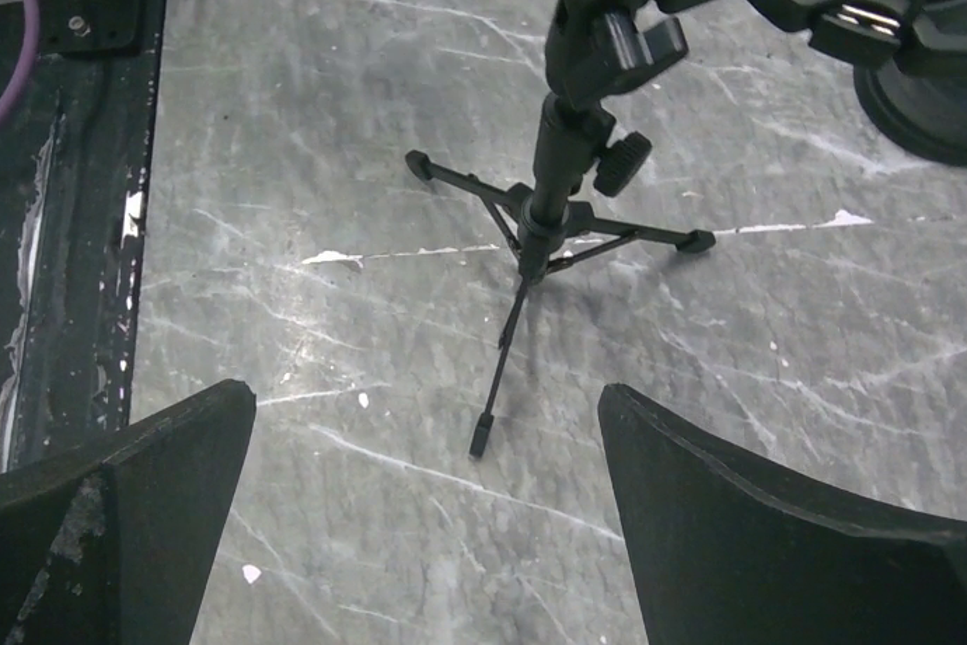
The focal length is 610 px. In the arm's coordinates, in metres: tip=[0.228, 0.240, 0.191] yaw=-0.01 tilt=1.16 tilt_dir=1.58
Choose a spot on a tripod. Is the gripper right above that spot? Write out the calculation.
Tripod: at (604, 58)
Spot straight below the gripper: (453, 456)
Error right in the picture ≈ 0.045 m
Error up in the picture ≈ 0.076 m
Picture right, in the arm's axes = (cos(yaw), sin(yaw)) = (cos(-0.01), sin(-0.01)) = (1.000, -0.010)
Picture up, in the arm's axes = (-sin(yaw), cos(yaw)) = (0.010, 1.000)
Move = error right × picture right + error up × picture up = 0.045 × (1.000, -0.010) + 0.076 × (0.010, 1.000) = (0.046, 0.076) m
Goal = tip + move = (0.228, 0.240) + (0.046, 0.076) = (0.274, 0.316) m
Distance to move = √(0.046² + 0.076²) = 0.089 m
Lined up (within 0.02 m)? 0.089 ≥ 0.02, so no
